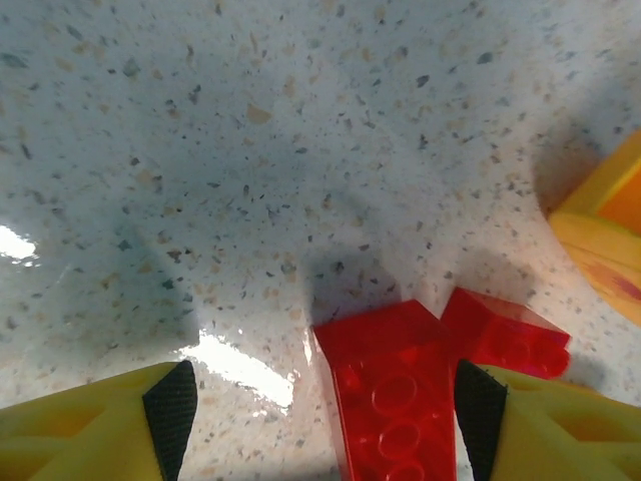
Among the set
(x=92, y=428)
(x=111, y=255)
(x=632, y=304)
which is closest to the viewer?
(x=92, y=428)

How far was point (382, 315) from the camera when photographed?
112mm

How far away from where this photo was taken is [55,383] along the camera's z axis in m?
0.098

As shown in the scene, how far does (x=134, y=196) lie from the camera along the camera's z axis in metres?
0.090

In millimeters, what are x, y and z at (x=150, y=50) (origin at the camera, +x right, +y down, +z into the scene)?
(-36, -40, 82)

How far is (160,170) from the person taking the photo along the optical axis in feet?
0.294

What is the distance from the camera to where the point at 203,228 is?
96mm

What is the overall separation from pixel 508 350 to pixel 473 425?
0.033m

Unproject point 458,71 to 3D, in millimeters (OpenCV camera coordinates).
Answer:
(36, -44, 101)

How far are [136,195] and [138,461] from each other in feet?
0.180

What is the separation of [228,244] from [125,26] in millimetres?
52

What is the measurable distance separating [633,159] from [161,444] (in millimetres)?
127

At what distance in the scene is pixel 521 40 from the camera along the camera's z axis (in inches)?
4.04

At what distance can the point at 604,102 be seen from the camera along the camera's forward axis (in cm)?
11.5

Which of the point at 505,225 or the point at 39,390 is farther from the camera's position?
the point at 505,225

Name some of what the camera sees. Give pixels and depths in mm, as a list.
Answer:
- long red lego (397,391): 100 mm

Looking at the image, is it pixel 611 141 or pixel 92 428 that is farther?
pixel 611 141

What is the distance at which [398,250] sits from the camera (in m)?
0.112
